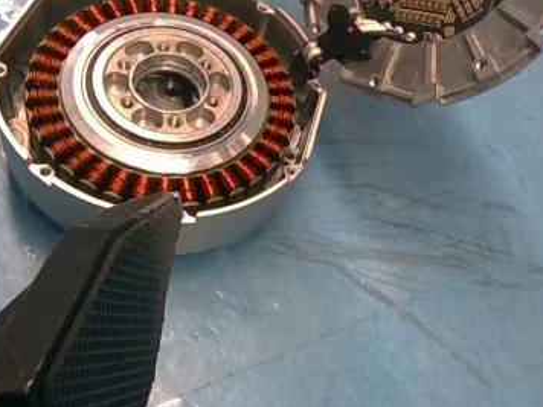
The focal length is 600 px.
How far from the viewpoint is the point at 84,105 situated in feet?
0.572

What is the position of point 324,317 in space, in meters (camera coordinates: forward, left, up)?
(0.190, -0.016, -0.035)

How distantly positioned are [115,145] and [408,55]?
8.8cm

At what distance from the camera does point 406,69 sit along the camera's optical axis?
0.173 metres

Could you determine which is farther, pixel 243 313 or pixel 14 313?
pixel 243 313

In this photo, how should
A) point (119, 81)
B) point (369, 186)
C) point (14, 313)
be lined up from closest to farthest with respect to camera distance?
point (14, 313) → point (119, 81) → point (369, 186)

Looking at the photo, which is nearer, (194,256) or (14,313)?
(14,313)

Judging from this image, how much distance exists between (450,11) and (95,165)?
0.365ft

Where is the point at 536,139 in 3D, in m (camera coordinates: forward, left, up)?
(0.248, -0.112, 0.027)

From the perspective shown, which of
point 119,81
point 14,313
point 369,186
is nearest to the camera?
point 14,313

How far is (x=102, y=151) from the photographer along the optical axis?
0.168 m

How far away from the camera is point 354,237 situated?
8.08 inches

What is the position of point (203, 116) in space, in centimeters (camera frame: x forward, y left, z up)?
(18.3, 2.0, 2.6)

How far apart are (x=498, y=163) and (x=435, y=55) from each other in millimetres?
85

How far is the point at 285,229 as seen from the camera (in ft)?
0.658

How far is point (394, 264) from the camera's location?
204 mm

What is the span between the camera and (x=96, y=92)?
0.576ft

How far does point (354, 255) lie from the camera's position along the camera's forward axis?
20.2 centimetres

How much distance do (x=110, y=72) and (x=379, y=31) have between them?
8.2 cm

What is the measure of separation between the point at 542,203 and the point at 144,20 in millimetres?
165

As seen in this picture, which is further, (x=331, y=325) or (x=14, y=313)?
(x=331, y=325)

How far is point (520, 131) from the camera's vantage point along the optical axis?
24.8 centimetres

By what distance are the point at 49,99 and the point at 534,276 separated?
0.174 meters
